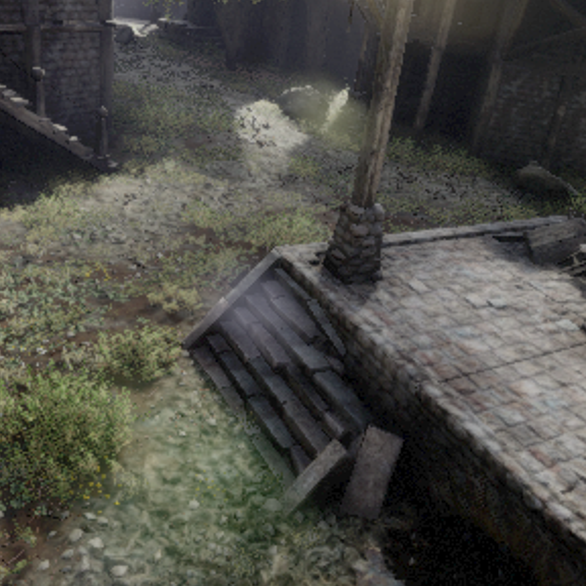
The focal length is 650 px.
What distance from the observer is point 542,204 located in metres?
20.4

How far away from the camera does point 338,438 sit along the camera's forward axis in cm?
887

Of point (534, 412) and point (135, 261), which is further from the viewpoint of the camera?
point (135, 261)

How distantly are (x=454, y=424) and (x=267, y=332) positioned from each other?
371 cm

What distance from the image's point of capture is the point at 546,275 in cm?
1216

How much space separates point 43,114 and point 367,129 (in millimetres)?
9365

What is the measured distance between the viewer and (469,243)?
42.8ft

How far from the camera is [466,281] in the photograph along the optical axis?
1149 centimetres

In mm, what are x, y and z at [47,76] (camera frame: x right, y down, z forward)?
(-6838, -6089, 17551)

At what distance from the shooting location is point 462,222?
18394 mm

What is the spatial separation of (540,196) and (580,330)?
39.4ft

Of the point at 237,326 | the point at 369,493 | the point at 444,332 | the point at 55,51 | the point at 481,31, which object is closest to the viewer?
the point at 369,493

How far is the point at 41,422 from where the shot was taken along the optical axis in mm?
8788

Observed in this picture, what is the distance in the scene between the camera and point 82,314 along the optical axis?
38.7 ft

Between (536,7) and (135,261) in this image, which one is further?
(536,7)

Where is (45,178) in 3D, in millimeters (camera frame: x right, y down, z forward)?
(-6556, -3118, 17091)

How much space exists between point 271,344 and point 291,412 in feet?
4.38

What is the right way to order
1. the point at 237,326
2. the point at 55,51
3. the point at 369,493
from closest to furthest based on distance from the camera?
the point at 369,493 → the point at 237,326 → the point at 55,51

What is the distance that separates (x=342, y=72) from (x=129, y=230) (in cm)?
2548

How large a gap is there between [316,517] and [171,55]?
27.8m

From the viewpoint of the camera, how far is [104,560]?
7.69 meters

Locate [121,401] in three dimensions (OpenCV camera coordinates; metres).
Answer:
(-2.41, 1.47, 9.52)

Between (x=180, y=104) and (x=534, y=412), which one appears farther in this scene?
(x=180, y=104)
